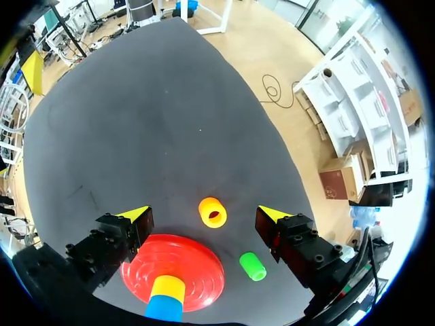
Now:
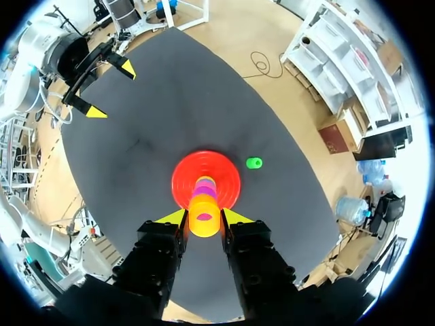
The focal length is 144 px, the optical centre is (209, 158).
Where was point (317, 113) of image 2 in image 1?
[320, 153]
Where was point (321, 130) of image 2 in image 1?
[322, 173]
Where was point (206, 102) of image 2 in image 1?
[195, 147]
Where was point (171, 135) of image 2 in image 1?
[125, 194]
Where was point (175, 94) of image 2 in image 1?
[143, 117]
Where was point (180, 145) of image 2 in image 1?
hidden
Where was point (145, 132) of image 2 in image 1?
[90, 174]
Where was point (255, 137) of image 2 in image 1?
hidden
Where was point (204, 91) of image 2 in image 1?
[195, 122]
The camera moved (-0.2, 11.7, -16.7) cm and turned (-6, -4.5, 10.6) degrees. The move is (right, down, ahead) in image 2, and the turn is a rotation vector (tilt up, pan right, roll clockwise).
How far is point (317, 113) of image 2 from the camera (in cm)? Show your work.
In image 1: (320, 153)
Lens distortion: too large to triangulate
Estimated depth ≈ 115.3 cm
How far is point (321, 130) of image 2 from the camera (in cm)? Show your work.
In image 1: (322, 173)
Lens distortion: too large to triangulate
Estimated depth ≈ 109.9 cm
